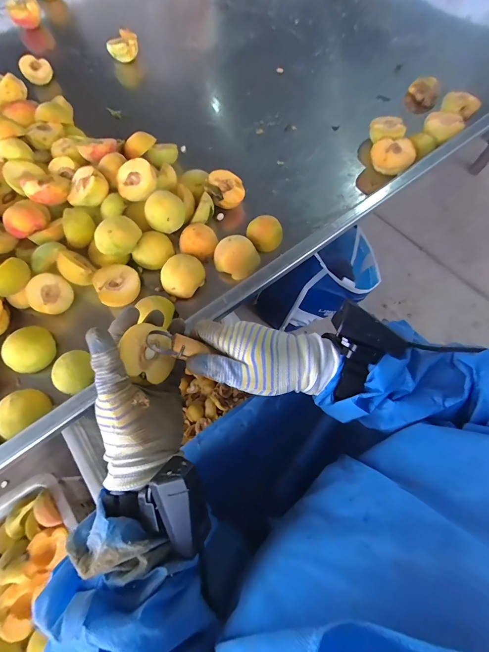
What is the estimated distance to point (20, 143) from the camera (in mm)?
484

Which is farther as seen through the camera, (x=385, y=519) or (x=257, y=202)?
(x=257, y=202)

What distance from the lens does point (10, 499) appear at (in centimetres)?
46.4

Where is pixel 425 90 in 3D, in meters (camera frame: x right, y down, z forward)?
(0.338, -0.440, 0.577)

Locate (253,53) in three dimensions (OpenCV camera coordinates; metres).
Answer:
(0.020, -0.603, 0.683)

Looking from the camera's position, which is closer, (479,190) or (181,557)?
(181,557)

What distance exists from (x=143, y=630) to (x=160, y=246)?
1.382 ft

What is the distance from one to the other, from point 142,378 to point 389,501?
0.230 meters

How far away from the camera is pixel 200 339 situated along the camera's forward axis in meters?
0.319

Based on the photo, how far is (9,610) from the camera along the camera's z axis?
423 millimetres

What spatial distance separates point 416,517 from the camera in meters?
0.207

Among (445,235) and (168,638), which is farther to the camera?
(445,235)

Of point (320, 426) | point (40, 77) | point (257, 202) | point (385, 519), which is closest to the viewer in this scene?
point (385, 519)

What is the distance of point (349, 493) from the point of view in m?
0.263

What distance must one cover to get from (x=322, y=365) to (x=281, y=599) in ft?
0.603

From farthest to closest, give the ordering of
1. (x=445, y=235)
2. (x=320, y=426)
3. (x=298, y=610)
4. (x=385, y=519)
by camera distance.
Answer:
1. (x=445, y=235)
2. (x=320, y=426)
3. (x=385, y=519)
4. (x=298, y=610)

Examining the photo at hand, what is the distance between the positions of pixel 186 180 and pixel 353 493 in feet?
1.627

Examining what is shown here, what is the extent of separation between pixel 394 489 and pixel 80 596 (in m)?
0.243

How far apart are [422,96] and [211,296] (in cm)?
55.6

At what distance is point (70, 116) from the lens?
0.558m

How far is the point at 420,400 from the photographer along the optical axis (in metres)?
0.295

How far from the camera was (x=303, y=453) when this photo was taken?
36.6 centimetres

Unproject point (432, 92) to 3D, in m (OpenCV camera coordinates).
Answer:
(0.356, -0.441, 0.583)
